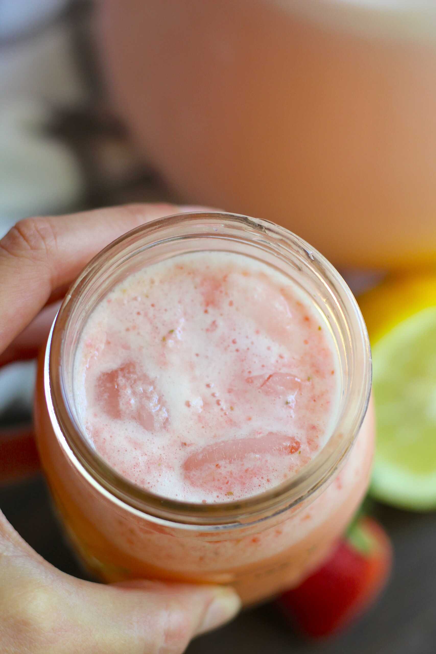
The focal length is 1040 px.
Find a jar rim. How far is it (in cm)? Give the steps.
Location: (235, 507)
Edges: (195, 525), (229, 214)
Size in pixels = sqrt((229 - 195)**2 + (525 - 214)**2) = 313 px
True size ~ 6.5 cm
Distance = focal length * true size / size in pixels = 1040 * 6.5 / 313 = 21.6 cm
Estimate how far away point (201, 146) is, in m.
0.30
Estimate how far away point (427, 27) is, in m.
0.26
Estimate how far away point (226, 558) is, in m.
0.23
